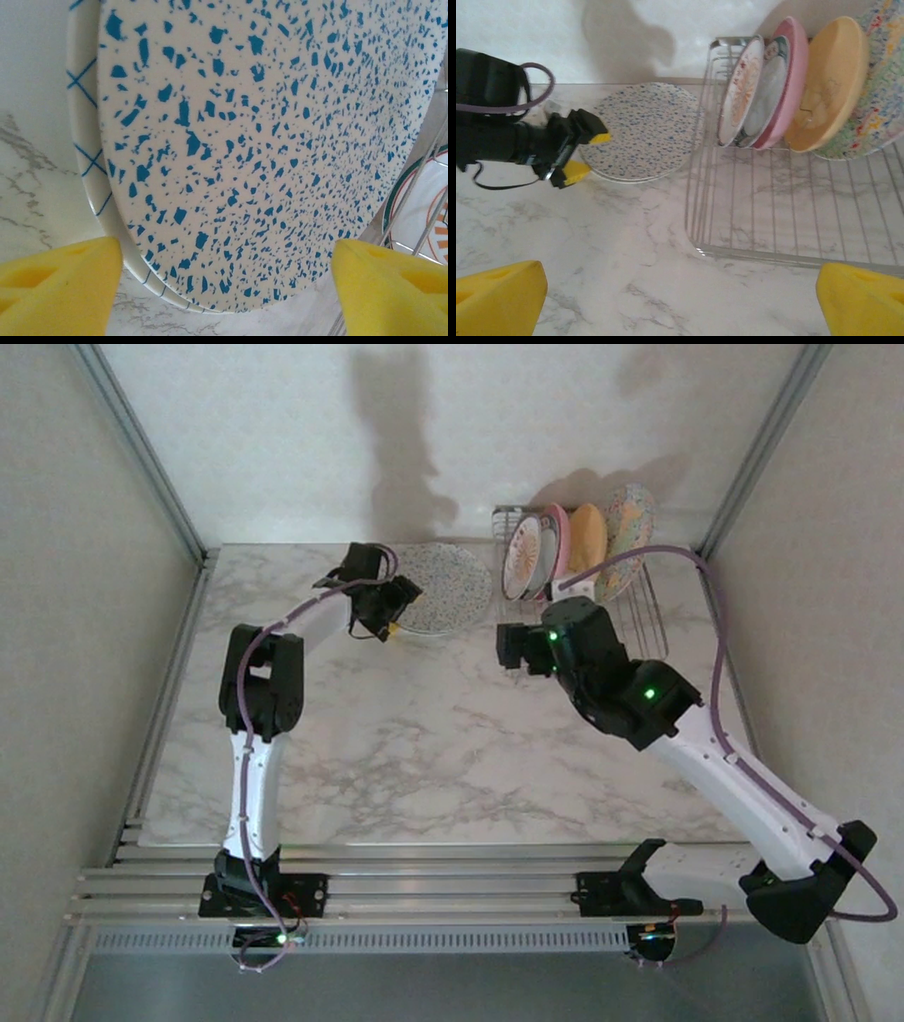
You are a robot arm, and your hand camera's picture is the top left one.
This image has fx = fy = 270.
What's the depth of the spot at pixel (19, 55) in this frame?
7.1 centimeters.
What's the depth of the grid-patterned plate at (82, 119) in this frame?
7.3 centimeters.
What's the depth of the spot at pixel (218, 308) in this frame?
13.1 centimeters.
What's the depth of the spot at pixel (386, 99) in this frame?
19.1 centimeters.
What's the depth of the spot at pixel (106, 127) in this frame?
7.2 centimeters.
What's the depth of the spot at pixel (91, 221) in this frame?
9.9 centimeters.
